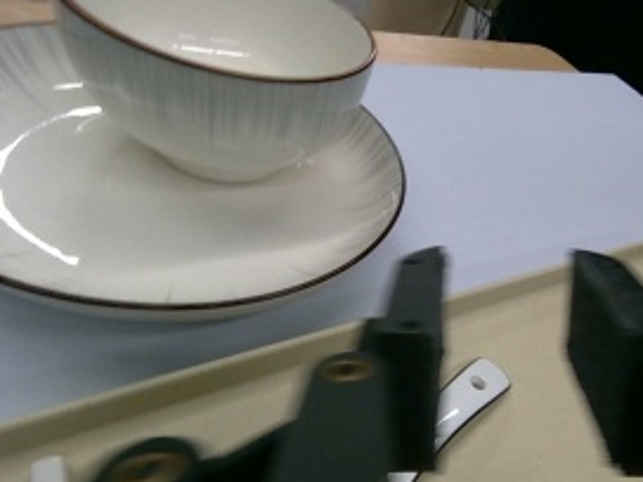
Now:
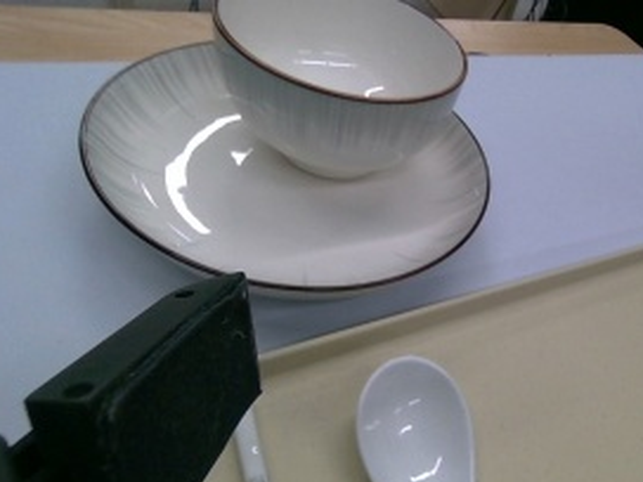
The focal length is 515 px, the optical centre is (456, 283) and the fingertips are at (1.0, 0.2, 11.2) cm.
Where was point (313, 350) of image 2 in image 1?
[165, 387]
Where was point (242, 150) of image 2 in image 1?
[106, 149]
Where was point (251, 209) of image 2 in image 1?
[107, 215]
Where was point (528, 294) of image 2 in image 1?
[448, 313]
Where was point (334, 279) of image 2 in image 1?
[206, 296]
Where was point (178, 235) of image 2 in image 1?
out of view
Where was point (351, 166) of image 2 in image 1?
[235, 163]
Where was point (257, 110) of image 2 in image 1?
[112, 94]
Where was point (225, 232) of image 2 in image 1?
[63, 241]
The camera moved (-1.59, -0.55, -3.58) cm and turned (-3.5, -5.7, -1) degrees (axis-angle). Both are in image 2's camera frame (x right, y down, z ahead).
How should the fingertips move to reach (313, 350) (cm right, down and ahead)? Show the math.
In image 1: (165, 387)
Lens distortion: small
With the camera's turn undone = (165, 387) rotated by (3.5, 5.7, 1) degrees = (230, 346)
Parallax in x = 230 − 313 = -83 px
Pixels from centre = 230 − 456 = -226 px
Depth = (focal length × move right − pixels from centre × move ahead) / parallax = (515 × (-1.59) − (-226) × (-3.58)) / (-83) = (-818.85 − 809.08) / (-83) = -1627.93 / (-83) = 19.6 cm
Right of the camera = (x − centre x) × depth / focal length = (313 − 456) × 19.6 / 515 = -5.4 cm
Down from the camera = (y − centre y) × depth / focal length = (350 − 283) × 19.6 / 515 = 2.5 cm
From the fingertips = (right, down, depth) − fingertips = (-5.4, 2.5, 19.6) − (1.0, 0.2, 11.2) = (-6.4, 2.3, 8.4) cm
Between the fingers? no
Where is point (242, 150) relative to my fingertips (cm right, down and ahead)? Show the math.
In image 1: (106, 149)
Lens distortion: small
With the camera's turn undone = (106, 149) rotated by (3.5, 5.7, 1) degrees = (174, 118)
Parallax in x = 174 − 242 = -68 px
Pixels from centre = 174 − 456 = -282 px
Depth = (focal length × move right − pixels from centre × move ahead) / parallax = (515 × (-1.59) − (-282) × (-3.58)) / (-68) = (-818.85 − 1009.56) / (-68) = -1828.41 / (-68) = 26.9 cm
Right of the camera = (x − centre x) × depth / focal length = (242 − 456) × 26.9 / 515 = -11.2 cm
Down from the camera = (y − centre y) × depth / focal length = (150 − 283) × 26.9 / 515 = -6.9 cm
From the fingertips = (right, down, depth) − fingertips = (-11.2, -6.9, 26.9) − (1.0, 0.2, 11.2) = (-12.2, -7.1, 15.7) cm
Between the fingers? no
